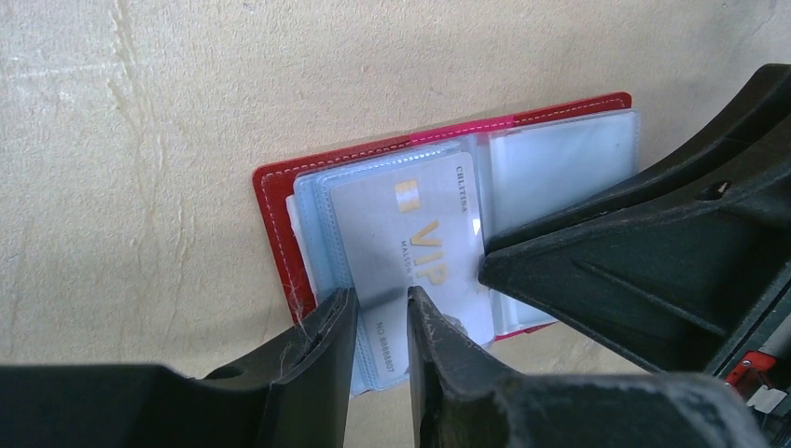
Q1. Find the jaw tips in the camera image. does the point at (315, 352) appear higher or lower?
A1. Lower.

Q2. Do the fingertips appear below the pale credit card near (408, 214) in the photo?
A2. Yes.

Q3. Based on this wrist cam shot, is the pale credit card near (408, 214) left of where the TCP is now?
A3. No.

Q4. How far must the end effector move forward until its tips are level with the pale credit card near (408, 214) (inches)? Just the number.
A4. 0.9

